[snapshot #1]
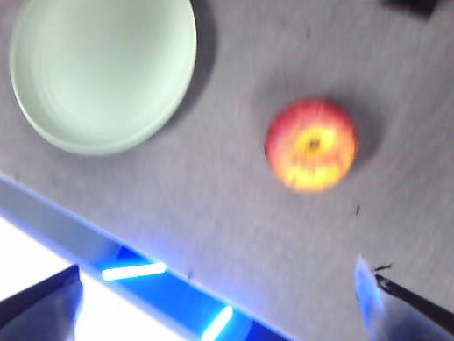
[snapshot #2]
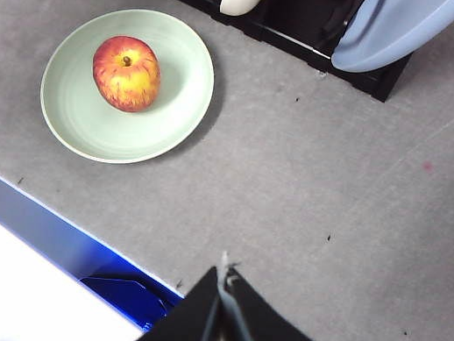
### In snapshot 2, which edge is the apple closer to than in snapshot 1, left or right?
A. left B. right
A.

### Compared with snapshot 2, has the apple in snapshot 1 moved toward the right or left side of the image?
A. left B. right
B.

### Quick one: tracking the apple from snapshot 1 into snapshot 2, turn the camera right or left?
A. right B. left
B.

